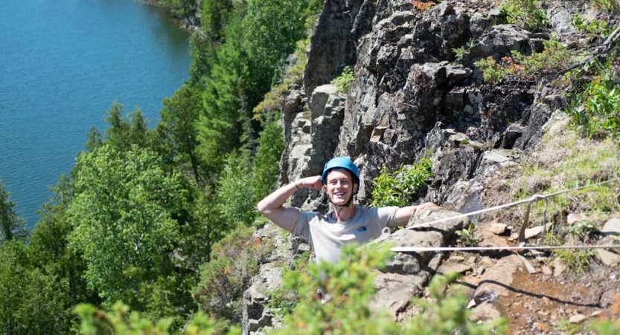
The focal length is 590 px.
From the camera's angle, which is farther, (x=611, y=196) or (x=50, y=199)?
(x=50, y=199)

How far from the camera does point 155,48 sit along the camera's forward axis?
241ft

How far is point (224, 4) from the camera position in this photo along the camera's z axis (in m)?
79.9

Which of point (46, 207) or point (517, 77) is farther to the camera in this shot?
point (46, 207)

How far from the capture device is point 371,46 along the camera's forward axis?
15.9 metres

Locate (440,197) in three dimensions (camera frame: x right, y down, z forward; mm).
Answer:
(2117, 490, 9625)

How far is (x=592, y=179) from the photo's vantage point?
263 inches

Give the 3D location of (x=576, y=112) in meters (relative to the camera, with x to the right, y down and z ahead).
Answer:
(3.64, -0.75, 8.09)

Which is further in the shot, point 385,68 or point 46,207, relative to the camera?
point 46,207

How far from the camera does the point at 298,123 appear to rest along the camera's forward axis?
91.4ft

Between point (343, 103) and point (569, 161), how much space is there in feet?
47.1

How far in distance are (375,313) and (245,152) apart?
39.5 meters

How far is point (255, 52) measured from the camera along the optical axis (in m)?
49.1

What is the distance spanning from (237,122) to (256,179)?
35.1ft

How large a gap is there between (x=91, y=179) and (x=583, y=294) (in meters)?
29.3

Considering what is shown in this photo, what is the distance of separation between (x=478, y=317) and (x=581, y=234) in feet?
5.26

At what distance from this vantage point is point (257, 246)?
24.6m

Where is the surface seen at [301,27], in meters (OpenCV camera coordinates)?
(-0.68, -11.59, 49.19)

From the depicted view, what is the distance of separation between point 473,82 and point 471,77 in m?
0.19

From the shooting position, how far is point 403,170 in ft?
36.2

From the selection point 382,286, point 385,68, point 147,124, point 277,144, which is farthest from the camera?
point 147,124

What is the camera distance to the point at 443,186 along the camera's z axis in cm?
976

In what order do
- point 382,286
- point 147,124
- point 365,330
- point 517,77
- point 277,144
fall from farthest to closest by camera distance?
point 147,124 > point 277,144 > point 517,77 > point 382,286 > point 365,330
